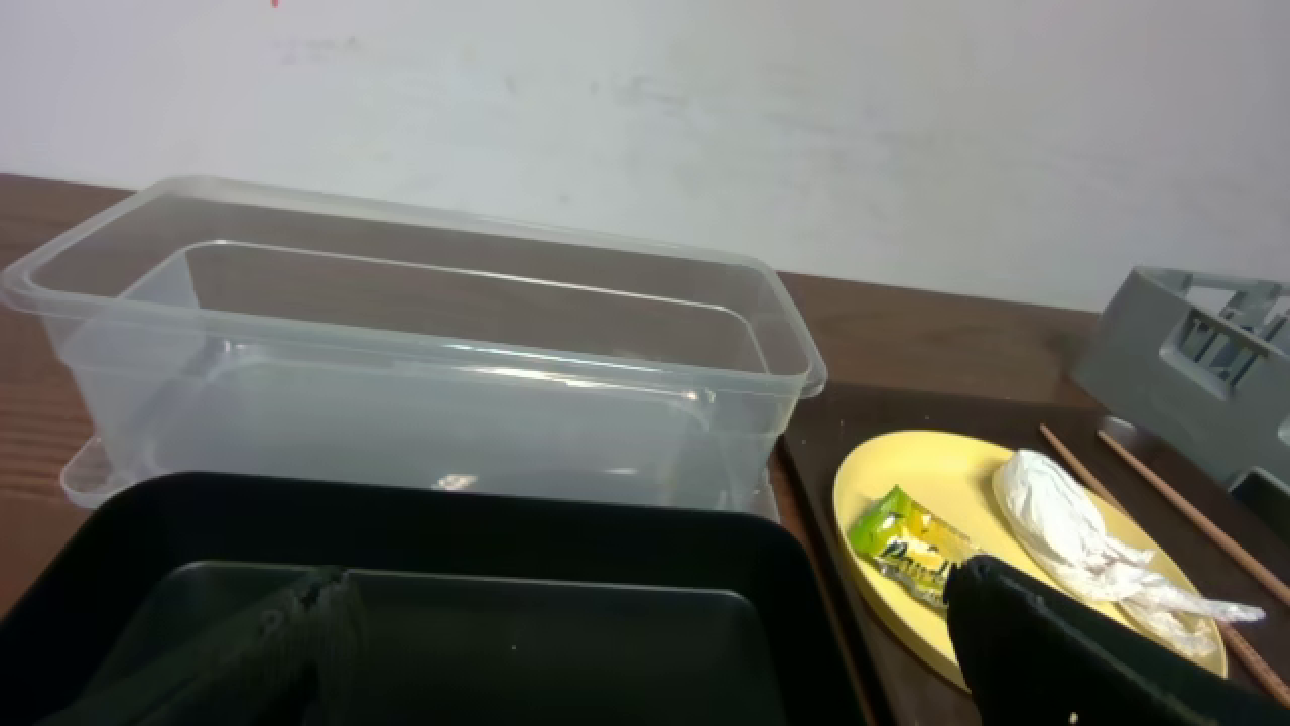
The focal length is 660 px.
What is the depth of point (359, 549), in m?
0.265
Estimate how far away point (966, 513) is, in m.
0.371
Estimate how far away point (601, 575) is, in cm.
28.5
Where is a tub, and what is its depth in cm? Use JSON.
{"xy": [424, 384], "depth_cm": 26.9}
